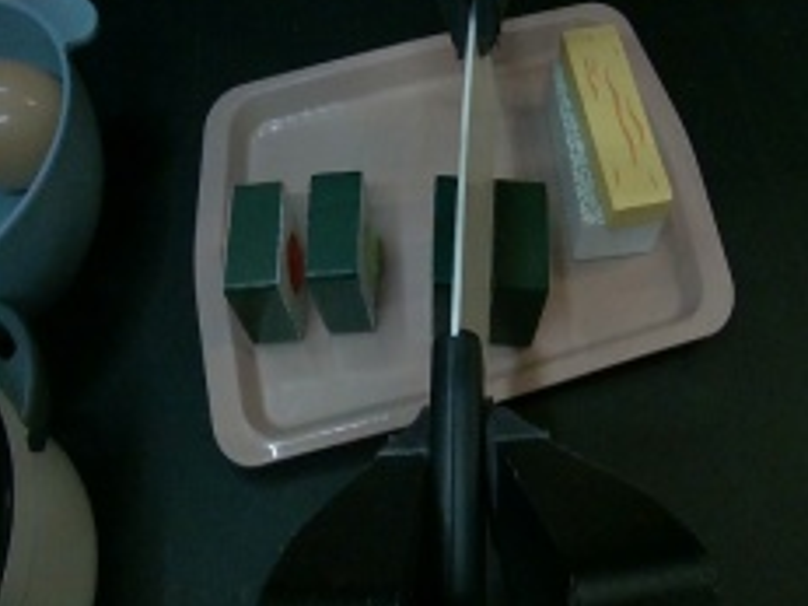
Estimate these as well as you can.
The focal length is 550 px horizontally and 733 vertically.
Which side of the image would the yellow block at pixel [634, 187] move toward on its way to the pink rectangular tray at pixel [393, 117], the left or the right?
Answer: left
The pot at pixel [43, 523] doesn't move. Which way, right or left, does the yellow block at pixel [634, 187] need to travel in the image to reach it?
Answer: left
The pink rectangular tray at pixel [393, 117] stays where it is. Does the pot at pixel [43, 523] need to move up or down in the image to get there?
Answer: up
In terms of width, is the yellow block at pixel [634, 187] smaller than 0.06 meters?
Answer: Yes
